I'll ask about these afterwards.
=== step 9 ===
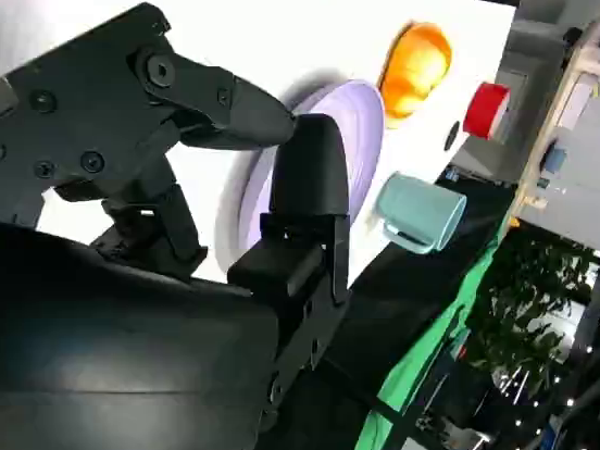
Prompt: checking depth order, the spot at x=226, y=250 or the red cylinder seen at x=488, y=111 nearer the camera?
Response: The spot at x=226, y=250.

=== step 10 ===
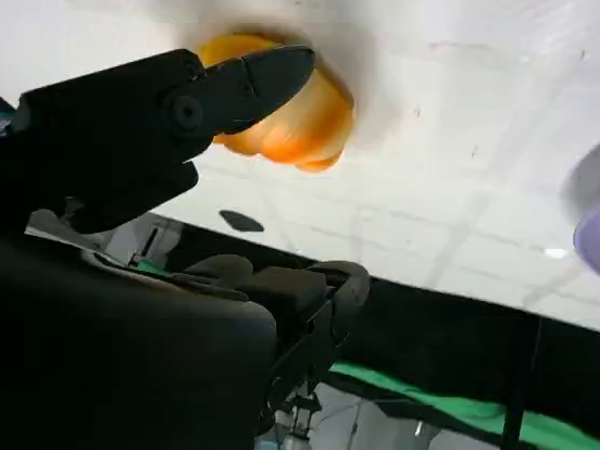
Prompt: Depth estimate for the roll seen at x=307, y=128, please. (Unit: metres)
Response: Around 0.21 m.

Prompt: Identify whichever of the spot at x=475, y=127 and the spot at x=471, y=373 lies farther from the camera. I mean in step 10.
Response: The spot at x=471, y=373.

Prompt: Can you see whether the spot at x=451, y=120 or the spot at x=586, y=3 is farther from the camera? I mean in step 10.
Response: The spot at x=451, y=120.

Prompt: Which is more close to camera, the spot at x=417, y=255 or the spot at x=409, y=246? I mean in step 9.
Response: The spot at x=409, y=246.

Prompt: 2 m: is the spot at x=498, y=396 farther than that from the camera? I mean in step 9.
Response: Yep.

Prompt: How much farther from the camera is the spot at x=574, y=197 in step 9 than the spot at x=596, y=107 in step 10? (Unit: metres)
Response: 2.29 m.

